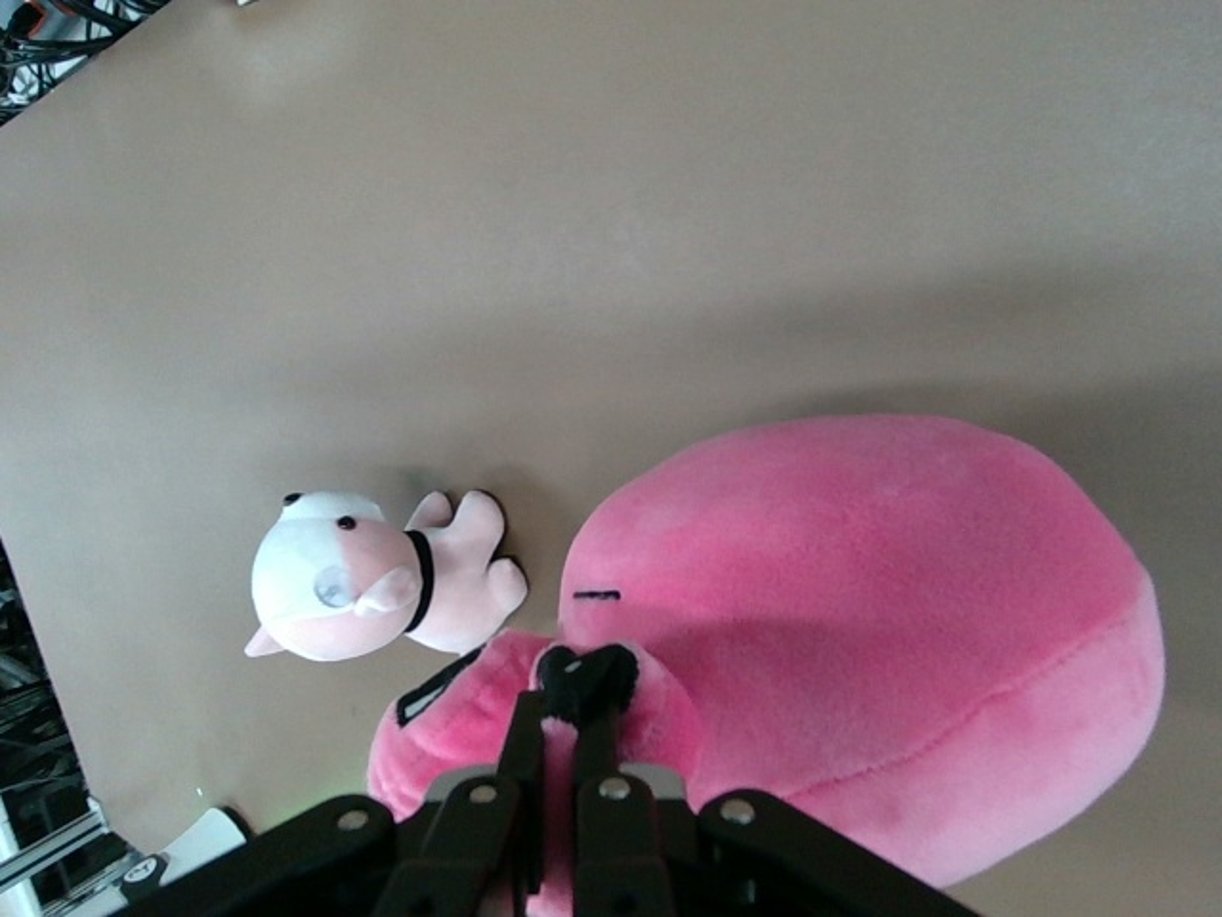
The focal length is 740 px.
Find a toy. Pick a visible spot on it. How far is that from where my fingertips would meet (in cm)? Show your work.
Where the fingertips would meet: at (567, 730), depth ≈ 16.4 cm
Toy: at (340, 581), depth ≈ 45.1 cm
Ahead = object depth - fingertip depth = 45.1 - 16.4 = 28.7 cm
Right of the fingertips ≈ -15.7 cm
Down from the fingertips ≈ 1.4 cm
Total distance = √(ahead² + right² + down²) = √(28.7² + (-15.7)² + 1.4²) = 32.7 cm
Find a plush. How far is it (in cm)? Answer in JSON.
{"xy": [888, 625], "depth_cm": 18.7}
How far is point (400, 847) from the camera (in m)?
0.11
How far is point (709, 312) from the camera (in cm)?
42.2
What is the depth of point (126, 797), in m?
1.37
